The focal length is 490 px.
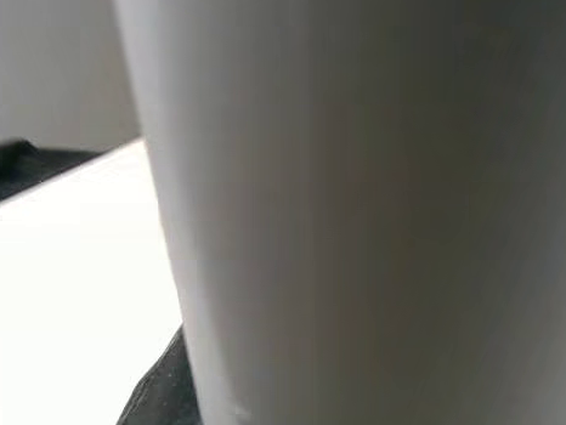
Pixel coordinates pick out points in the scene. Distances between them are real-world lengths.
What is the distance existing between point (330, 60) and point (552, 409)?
46 mm

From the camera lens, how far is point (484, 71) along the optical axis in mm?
39

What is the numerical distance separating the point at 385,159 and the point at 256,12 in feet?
0.054

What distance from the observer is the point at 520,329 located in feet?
0.159

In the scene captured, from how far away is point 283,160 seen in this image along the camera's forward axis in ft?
0.149

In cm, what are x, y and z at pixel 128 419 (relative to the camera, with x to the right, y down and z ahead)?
(-1.9, 2.6, 6.1)

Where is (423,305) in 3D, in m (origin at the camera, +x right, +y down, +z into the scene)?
(0.014, 0.009, 0.047)

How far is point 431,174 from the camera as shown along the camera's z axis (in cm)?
4.3

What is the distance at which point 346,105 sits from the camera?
0.042 metres

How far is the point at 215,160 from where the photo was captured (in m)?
0.049

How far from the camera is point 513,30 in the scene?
0.038m

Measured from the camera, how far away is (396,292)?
0.047 metres

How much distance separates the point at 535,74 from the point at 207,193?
32 mm

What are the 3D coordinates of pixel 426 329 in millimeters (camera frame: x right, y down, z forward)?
(15, 12, 48)

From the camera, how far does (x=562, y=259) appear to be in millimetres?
46

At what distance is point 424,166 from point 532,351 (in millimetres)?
25

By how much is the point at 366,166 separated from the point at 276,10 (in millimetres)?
15
